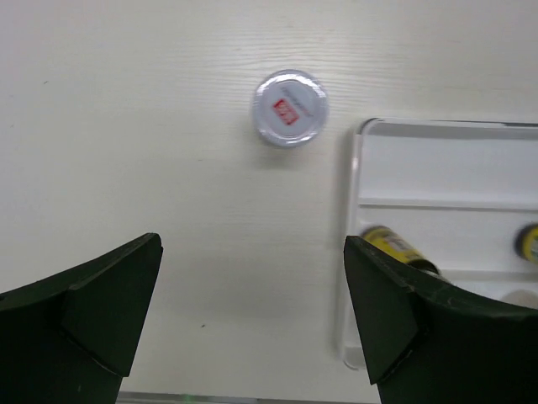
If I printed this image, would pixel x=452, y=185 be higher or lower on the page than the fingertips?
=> Pixel x=452, y=185 is higher in the image.
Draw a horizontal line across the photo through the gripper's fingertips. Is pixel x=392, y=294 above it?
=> No.
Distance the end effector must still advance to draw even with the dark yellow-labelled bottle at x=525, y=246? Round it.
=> Only counting the approach direction, the dark yellow-labelled bottle at x=525, y=246 is forward of the fingertip plane by 11 centimetres.
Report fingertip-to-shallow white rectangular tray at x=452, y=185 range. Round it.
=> The straight-line distance between the gripper tips and the shallow white rectangular tray is 30 centimetres.
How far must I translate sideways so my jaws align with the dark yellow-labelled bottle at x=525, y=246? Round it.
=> Laterally, the dark yellow-labelled bottle at x=525, y=246 lies away from the gripper tips by 29 centimetres to the right.
